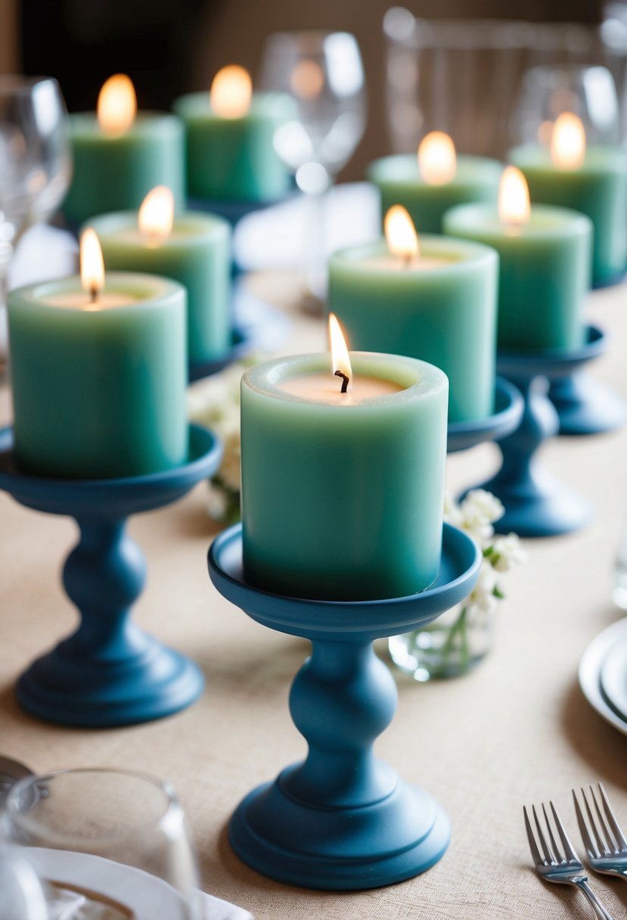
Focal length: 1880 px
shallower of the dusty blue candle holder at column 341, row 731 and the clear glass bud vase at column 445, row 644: the dusty blue candle holder
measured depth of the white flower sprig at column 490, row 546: 82.3cm
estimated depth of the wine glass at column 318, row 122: 134.9cm
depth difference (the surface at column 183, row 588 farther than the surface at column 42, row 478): 13.6cm
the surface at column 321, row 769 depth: 72.1cm
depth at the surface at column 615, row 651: 80.6cm
